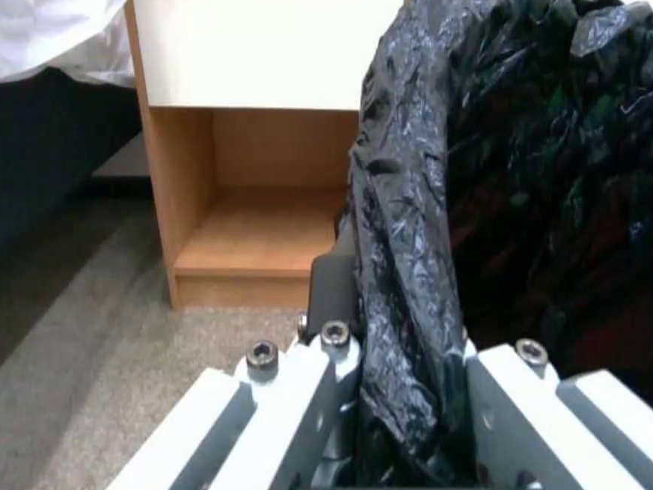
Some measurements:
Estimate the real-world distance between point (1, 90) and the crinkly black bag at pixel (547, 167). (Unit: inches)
around 21.2 inches
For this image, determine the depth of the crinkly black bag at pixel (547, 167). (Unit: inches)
around 7.0 inches
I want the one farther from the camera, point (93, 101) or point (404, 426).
point (93, 101)
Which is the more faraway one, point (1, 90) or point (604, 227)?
point (1, 90)
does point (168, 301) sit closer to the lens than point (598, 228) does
no
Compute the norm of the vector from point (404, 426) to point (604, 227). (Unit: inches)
around 6.4 inches
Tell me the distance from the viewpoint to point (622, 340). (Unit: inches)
around 7.4 inches
